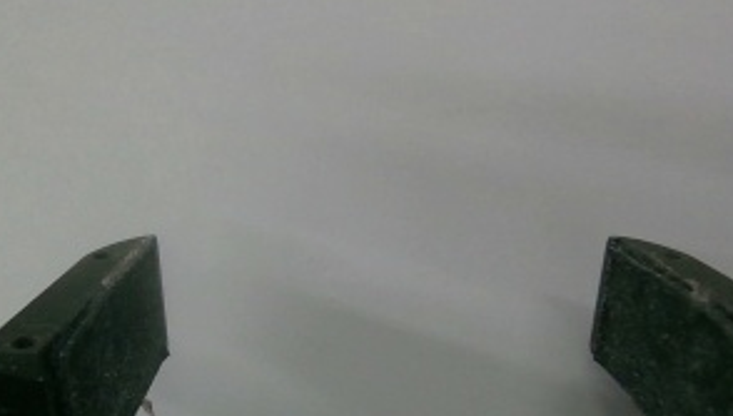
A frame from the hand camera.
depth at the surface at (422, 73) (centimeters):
14.8
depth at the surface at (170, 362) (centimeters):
11.8
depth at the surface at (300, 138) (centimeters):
14.4
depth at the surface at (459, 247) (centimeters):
12.0
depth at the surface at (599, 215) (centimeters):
11.8
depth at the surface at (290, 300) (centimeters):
12.1
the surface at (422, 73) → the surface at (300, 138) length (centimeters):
3.7
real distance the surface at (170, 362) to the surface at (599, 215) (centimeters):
9.9
